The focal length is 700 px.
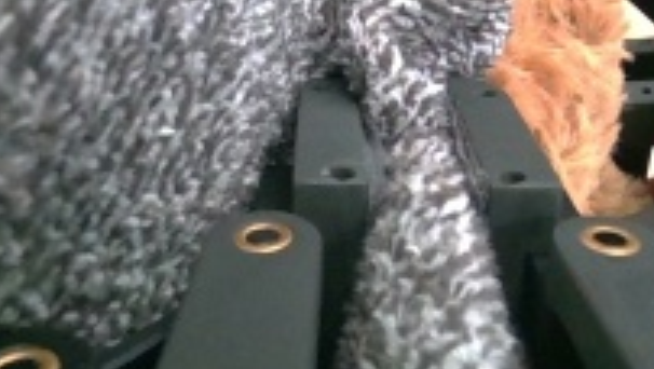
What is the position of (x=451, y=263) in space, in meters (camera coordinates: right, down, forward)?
(0.014, 0.009, 0.078)

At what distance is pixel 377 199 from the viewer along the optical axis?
8.9cm

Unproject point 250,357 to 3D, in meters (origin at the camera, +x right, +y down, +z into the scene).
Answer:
(-0.006, 0.015, 0.060)

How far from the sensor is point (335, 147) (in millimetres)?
91

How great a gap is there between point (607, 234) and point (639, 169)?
16.7 cm

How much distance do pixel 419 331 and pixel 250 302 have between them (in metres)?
0.018

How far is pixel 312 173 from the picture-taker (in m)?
0.086

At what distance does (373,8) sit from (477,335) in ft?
0.177

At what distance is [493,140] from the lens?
0.091 m

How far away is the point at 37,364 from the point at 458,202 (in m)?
0.049

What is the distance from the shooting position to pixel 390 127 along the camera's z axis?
0.097 meters

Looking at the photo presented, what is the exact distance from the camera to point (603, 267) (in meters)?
0.071

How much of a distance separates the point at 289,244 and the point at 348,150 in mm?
19

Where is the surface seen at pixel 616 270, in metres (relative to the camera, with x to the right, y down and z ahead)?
(0.029, 0.009, 0.070)

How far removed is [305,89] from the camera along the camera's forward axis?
0.104 meters

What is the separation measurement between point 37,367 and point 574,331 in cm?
5.0

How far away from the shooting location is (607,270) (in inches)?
2.75

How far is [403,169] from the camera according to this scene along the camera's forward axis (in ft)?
0.299
